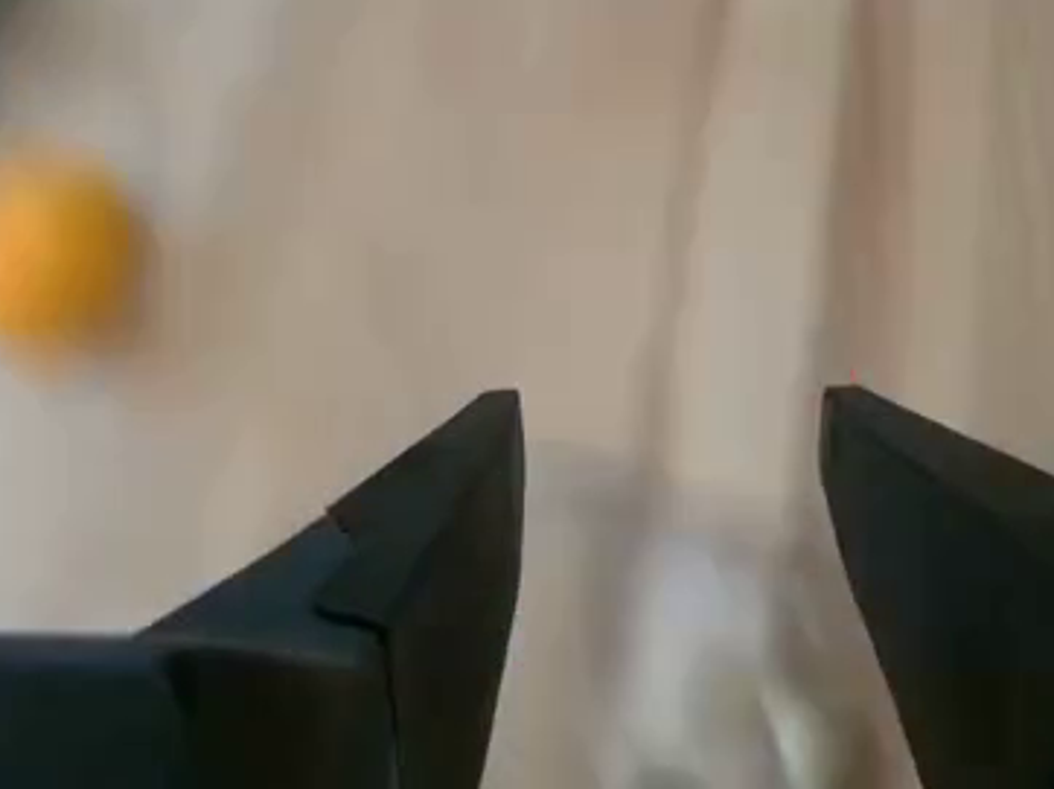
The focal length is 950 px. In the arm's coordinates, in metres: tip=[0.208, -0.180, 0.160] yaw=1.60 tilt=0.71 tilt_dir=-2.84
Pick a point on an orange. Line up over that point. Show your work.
Orange: at (42, 248)
Where the gripper would land: (753, 534)
Error right in the picture ≈ -0.236 m
Error up in the picture ≈ 0.096 m
Picture right, in the arm's axes = (cos(yaw), sin(yaw)) = (cos(1.60), sin(1.60)) = (-0.029, 1.000)
Picture up, in the arm's axes = (-sin(yaw), cos(yaw)) = (-1.000, -0.029)
Move = error right × picture right + error up × picture up = -0.236 × (-0.029, 1.000) + 0.096 × (-1.000, -0.029) = (-0.089, -0.239) m
Goal = tip + move = (0.208, -0.180) + (-0.089, -0.239) = (0.119, -0.419) m
Length of the move = √((-0.089)² + (-0.239)²) = 0.255 m
Lined up before the move (within 0.02 m)? 0.255 ≥ 0.02, so no
